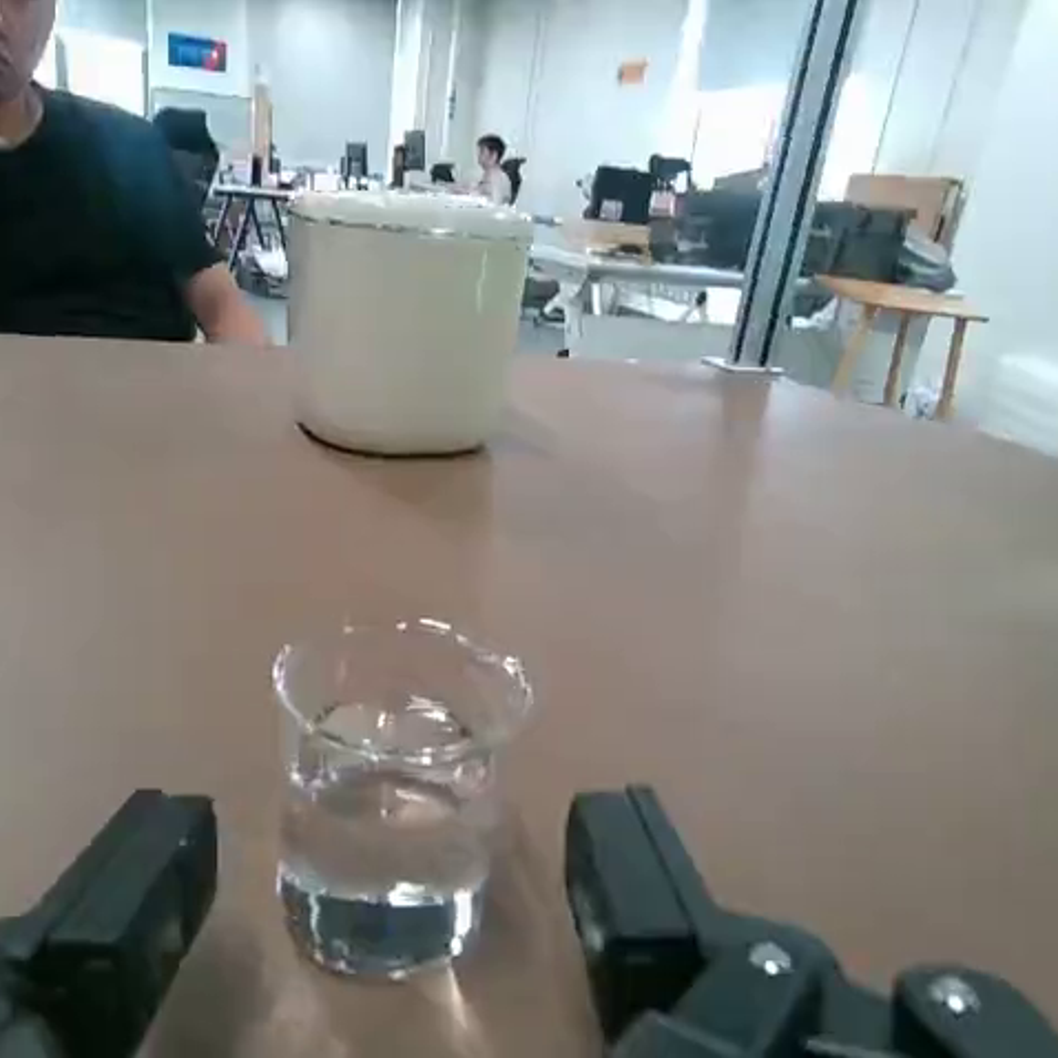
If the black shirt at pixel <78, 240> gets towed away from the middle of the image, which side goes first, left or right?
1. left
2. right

1

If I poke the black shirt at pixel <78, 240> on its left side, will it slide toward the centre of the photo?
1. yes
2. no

1

